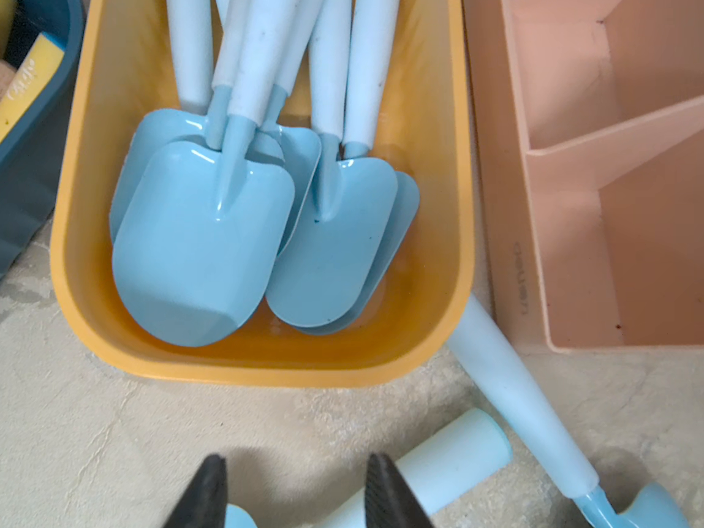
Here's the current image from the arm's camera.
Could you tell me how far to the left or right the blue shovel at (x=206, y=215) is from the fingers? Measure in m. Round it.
left: 0.04
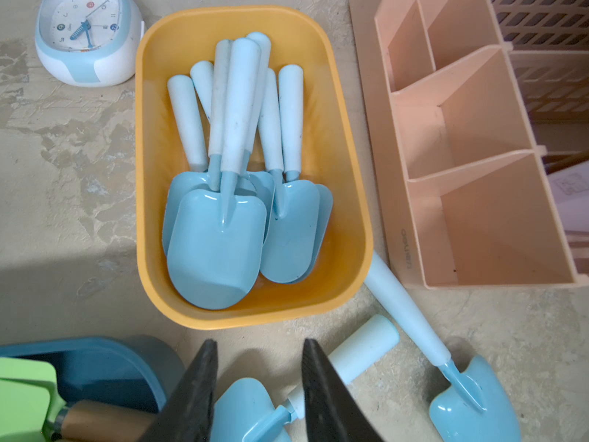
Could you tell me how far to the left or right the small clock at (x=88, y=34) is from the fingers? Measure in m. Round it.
left: 0.18
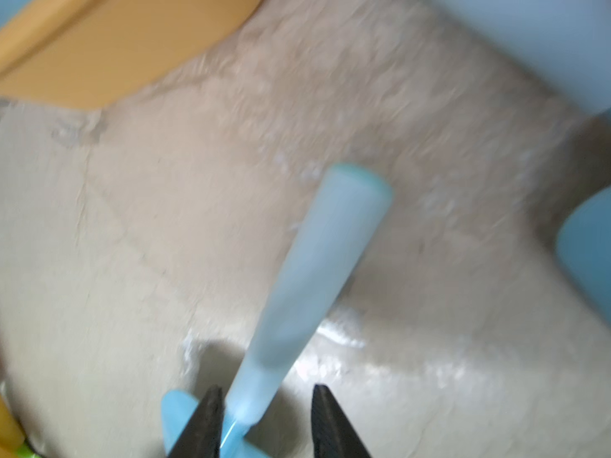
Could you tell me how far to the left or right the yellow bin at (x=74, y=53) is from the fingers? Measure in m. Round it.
left: 0.07
